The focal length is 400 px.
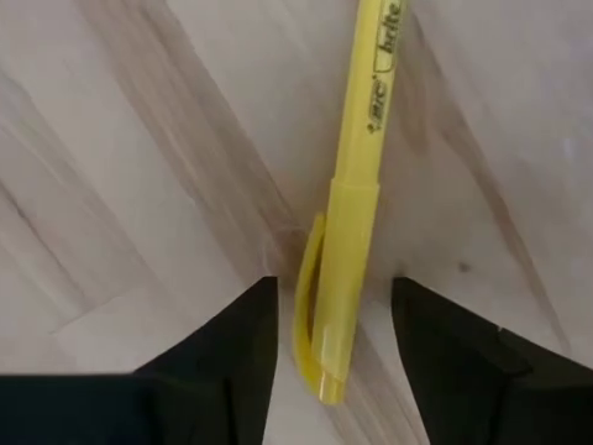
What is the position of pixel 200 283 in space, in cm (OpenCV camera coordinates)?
(-2.7, 1.7, 11.4)

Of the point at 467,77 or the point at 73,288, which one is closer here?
the point at 467,77

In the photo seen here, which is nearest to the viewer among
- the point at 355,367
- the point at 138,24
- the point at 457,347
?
the point at 457,347

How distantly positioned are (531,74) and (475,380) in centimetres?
6.4

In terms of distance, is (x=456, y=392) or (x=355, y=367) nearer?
(x=456, y=392)

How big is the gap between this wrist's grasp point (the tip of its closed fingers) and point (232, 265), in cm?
2.9

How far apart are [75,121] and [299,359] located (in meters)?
0.09

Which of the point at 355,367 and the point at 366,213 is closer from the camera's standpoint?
the point at 366,213

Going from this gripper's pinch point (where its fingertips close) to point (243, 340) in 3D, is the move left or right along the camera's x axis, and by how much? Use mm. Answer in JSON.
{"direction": "left", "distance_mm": 19}

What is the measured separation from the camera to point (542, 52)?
0.08 meters

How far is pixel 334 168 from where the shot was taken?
0.10 metres

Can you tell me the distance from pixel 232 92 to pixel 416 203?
5.2 cm

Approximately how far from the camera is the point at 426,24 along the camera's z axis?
0.278 feet

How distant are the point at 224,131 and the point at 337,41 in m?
0.03

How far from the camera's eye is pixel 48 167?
0.357 ft

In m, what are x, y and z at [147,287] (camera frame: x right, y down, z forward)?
(-0.044, 0.019, 0.117)

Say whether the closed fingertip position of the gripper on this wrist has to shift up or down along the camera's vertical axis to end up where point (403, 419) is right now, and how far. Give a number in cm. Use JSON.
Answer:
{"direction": "down", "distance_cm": 4.0}

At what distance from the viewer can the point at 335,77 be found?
3.58 inches

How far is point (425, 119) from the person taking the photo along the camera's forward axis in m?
0.09

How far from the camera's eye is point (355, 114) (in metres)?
0.09

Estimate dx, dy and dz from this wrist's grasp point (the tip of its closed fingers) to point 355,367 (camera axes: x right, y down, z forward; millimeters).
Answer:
(7, 23, 6)

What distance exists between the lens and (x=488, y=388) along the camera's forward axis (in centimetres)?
6.1

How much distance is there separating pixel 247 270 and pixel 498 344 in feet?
0.21

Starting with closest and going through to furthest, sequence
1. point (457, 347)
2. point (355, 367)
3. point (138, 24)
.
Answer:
point (457, 347)
point (138, 24)
point (355, 367)

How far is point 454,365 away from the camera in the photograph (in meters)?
0.07

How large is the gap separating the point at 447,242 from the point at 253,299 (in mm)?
50

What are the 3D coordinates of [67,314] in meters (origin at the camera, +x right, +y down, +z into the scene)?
(-0.072, 0.029, 0.124)
